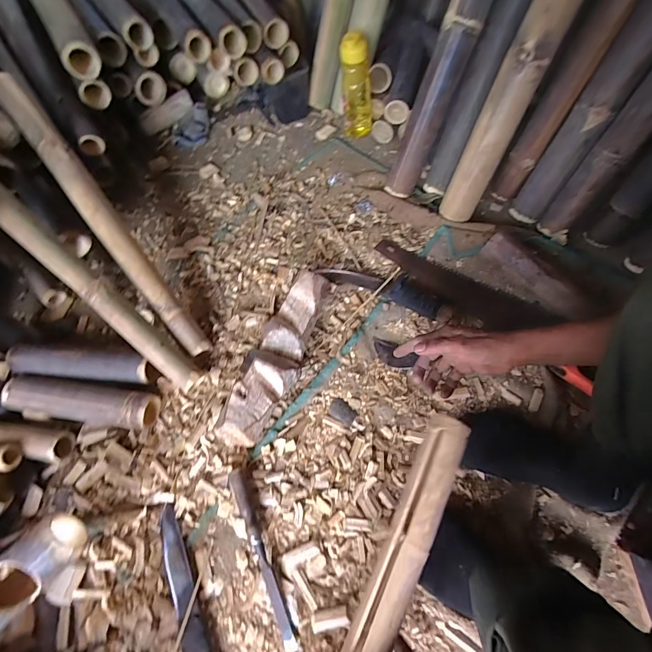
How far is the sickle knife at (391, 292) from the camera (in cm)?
72.0
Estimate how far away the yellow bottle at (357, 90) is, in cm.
88.0
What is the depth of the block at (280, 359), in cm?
64.6
